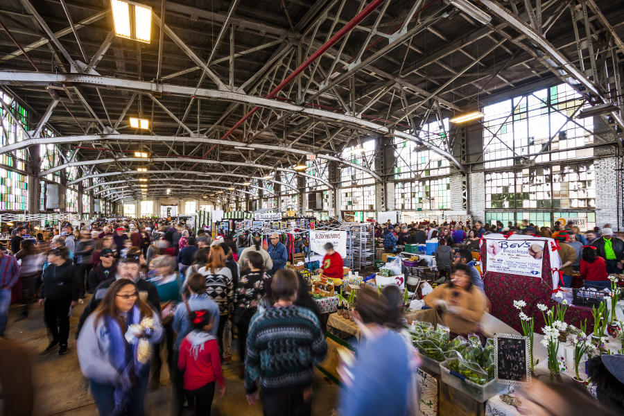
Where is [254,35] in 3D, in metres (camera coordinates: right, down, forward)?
(-1.71, -5.12, 8.01)

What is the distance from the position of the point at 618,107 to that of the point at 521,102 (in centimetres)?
668

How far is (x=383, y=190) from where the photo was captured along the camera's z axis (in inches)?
747

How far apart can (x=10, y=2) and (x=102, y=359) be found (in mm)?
9402

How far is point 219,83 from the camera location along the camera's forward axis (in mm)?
7219

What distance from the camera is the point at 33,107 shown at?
13289mm

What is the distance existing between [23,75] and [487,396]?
1004cm

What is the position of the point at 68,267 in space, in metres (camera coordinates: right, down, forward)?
(-3.30, 0.81, 3.67)

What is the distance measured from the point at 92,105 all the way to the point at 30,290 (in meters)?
10.3

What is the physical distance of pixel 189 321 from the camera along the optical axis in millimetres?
2359

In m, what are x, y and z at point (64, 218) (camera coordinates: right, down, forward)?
(-14.78, 0.64, 16.12)

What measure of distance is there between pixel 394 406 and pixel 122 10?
5441 mm

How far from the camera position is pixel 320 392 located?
3.16m

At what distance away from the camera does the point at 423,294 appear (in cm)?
504

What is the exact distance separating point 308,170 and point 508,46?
18.3 meters

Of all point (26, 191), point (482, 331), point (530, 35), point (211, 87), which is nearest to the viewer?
point (482, 331)

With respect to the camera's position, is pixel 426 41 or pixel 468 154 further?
pixel 468 154

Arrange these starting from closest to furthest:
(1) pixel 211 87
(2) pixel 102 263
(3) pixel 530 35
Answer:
(2) pixel 102 263 < (3) pixel 530 35 < (1) pixel 211 87

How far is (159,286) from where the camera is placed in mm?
3270

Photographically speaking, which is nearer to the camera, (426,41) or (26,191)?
(426,41)

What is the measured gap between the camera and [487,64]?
10531mm

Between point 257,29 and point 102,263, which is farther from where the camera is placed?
point 257,29

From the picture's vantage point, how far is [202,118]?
46.4ft
